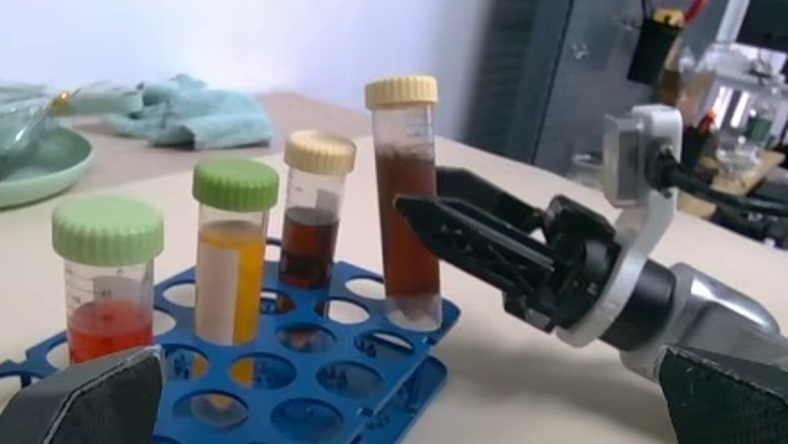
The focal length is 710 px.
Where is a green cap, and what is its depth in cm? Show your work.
Position in the image: (97, 230)
Edge pixels: (52, 230), (162, 230)
Apparent span = 162 - 52 = 110 px
Real span: about 3.3 cm
Depth = focal length * real span / apparent span = 710 * 3.3 / 110 = 21.3 cm
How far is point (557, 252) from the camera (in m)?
0.339
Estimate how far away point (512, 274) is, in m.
0.332
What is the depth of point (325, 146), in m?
0.337
